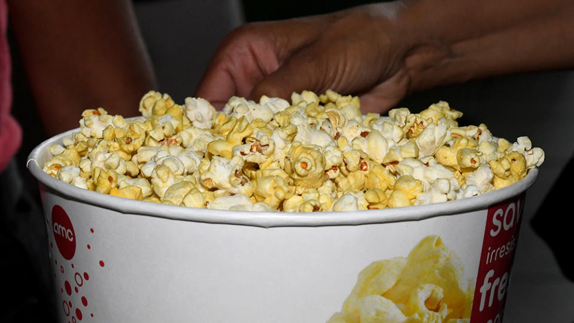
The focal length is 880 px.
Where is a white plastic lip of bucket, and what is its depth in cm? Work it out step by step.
Pixel: (263, 218)
Edge pixels: (33, 175), (525, 189)
Size in the image = √((525 − 33)² + (189 − 175)²) = 492 px
Actual size ≈ 21.0 cm
Distance = focal length × actual size / size in the image = 880 × 21.0 / 492 = 37.6 cm
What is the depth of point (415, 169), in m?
0.432
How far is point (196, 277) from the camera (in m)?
0.383
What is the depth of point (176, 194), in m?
0.406
